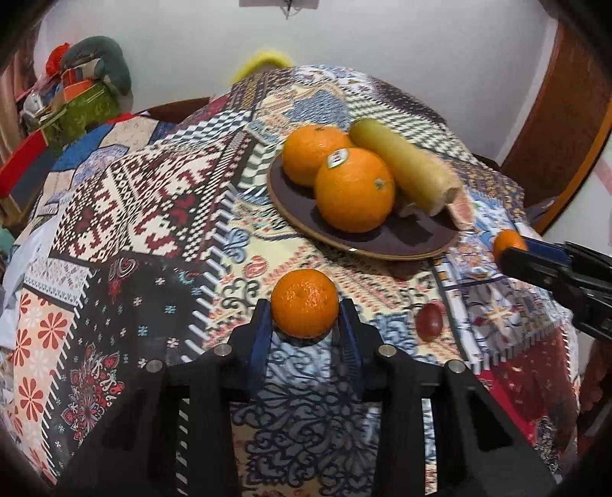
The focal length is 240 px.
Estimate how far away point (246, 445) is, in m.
0.08
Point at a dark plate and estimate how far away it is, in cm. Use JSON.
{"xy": [302, 207], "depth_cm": 18.8}
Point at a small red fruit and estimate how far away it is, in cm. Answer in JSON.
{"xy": [430, 320], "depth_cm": 13.3}
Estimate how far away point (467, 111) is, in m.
1.27
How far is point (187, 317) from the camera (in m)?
0.12
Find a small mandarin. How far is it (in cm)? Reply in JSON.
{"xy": [305, 304], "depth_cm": 11.1}
